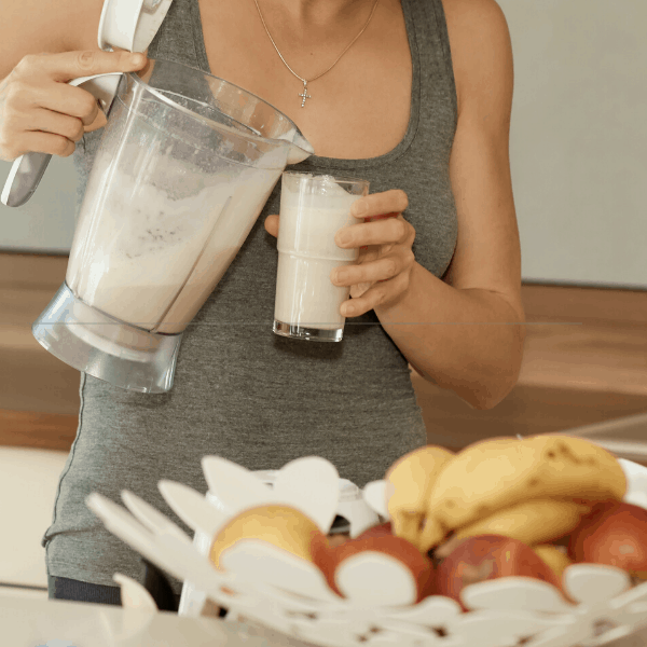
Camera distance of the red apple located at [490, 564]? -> 763 mm.
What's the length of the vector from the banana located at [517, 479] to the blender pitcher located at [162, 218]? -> 397 mm.
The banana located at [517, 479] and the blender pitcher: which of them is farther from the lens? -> The blender pitcher.
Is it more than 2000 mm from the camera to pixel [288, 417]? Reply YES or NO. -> NO.
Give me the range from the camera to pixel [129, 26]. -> 1103 mm.
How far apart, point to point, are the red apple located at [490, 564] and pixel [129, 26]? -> 574 mm.
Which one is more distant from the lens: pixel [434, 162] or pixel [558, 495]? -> Pixel [434, 162].
